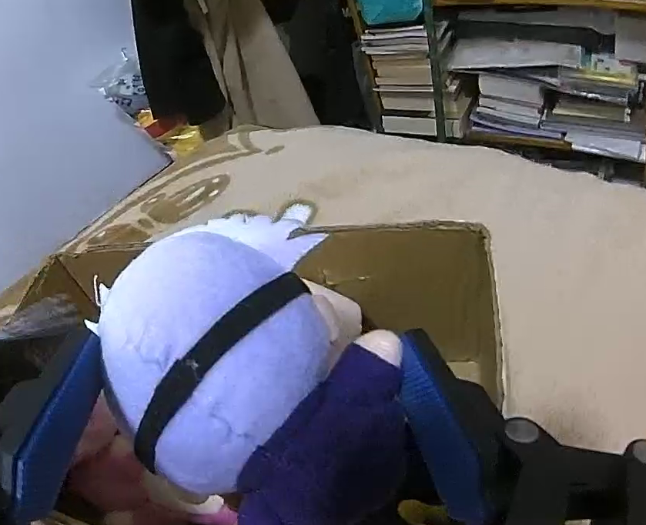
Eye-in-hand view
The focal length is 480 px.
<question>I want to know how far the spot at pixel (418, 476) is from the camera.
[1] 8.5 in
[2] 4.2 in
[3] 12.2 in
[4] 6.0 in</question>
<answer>[2]</answer>
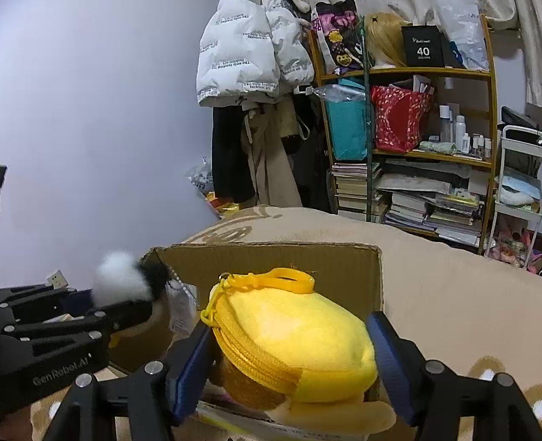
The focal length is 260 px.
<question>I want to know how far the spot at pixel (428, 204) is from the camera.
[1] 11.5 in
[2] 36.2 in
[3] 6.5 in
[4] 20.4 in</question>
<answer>[2]</answer>
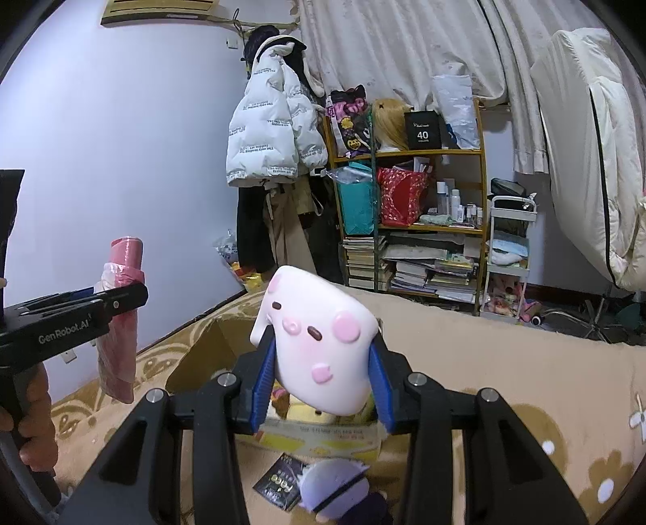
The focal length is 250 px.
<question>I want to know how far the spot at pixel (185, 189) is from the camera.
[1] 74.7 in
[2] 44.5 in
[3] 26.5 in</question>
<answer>[2]</answer>
